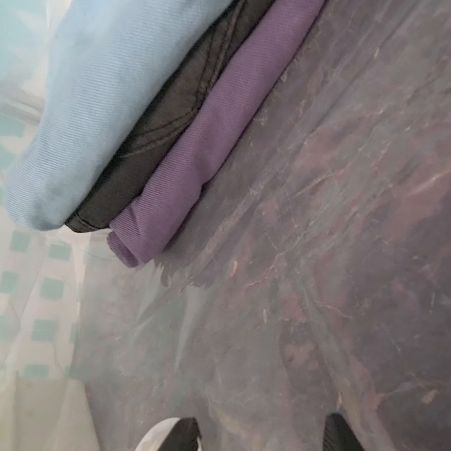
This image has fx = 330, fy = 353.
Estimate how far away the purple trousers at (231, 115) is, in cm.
18.9
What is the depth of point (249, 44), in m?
0.182
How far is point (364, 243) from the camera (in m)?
0.128
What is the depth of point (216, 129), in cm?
20.5
